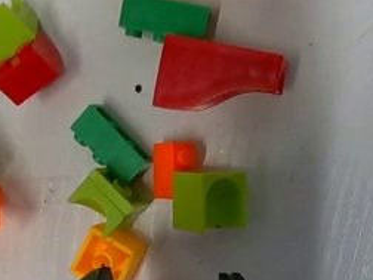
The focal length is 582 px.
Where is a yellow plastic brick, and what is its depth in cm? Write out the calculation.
Pixel: (108, 254)
Edges: (84, 242), (139, 269)
Apparent size = √((139 - 84)² + (269 - 242)²) = 61 px
Physical size ≈ 1.8 cm
Distance from the camera = focal length · physical size / apparent size = 582 · 1.8 / 61 = 17.2 cm
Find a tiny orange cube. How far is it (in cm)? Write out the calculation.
Pixel: (176, 163)
Edges: (153, 169), (200, 169)
Apparent size = 200 - 153 = 47 px
Physical size ≈ 1.4 cm
Distance from the camera = focal length · physical size / apparent size = 582 · 1.4 / 47 = 17.3 cm
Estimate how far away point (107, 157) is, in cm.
16.8
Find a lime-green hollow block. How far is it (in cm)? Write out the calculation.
Pixel: (208, 202)
Edges: (172, 201), (246, 201)
Apparent size = 246 - 172 = 74 px
Physical size ≈ 2.0 cm
Distance from the camera = focal length · physical size / apparent size = 582 · 2.0 / 74 = 15.7 cm
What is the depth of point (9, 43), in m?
0.17
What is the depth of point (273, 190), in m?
0.16
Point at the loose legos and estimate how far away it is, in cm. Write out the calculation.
Pixel: (219, 75)
Edges: (159, 70), (282, 87)
Apparent size = √((282 - 159)² + (87 - 70)²) = 124 px
Physical size ≈ 3.3 cm
Distance from the camera = focal length · physical size / apparent size = 582 · 3.3 / 124 = 15.5 cm
